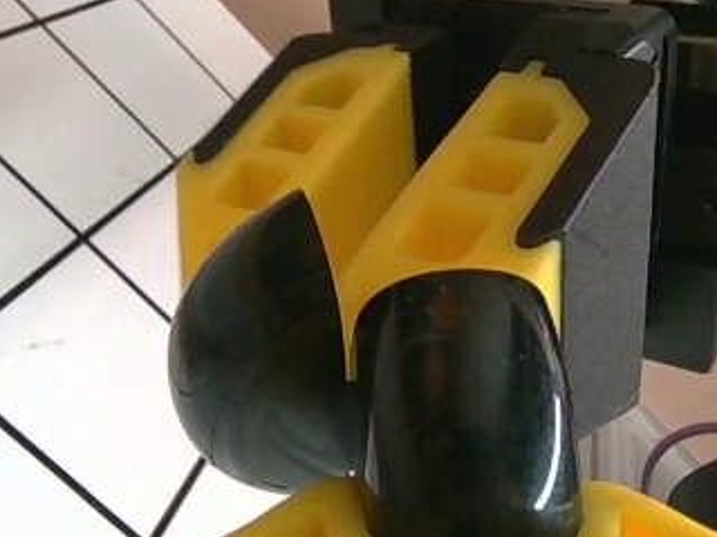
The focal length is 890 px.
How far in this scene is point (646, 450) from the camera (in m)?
0.74

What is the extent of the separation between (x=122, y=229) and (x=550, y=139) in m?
0.34

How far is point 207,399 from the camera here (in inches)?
3.83

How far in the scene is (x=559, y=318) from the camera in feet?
0.37

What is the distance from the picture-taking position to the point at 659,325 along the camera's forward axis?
0.17 m

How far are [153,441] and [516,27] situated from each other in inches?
10.38

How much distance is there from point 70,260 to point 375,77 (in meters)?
0.28

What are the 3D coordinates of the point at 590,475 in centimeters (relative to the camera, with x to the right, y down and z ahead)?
(16.6, 14.8, 62.9)

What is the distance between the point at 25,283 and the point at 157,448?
84 millimetres

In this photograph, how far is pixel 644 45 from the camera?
0.13 metres

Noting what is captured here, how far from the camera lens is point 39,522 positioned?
0.31 meters

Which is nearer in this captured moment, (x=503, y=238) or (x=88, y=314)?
(x=503, y=238)

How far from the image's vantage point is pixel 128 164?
0.46 m

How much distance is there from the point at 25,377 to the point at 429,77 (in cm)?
24.2

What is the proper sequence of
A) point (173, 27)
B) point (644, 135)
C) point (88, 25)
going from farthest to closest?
point (173, 27), point (88, 25), point (644, 135)

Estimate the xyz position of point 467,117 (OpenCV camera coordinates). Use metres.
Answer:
(0.016, -0.022, 0.129)

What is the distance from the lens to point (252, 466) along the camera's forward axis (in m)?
0.10

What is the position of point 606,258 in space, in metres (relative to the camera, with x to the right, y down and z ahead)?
(0.035, -0.001, 0.121)

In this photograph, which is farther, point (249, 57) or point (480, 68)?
point (249, 57)

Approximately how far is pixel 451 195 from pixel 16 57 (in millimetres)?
384

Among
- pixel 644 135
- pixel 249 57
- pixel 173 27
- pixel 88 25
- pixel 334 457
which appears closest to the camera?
pixel 334 457

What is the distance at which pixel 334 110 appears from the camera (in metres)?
0.14

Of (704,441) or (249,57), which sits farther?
(704,441)
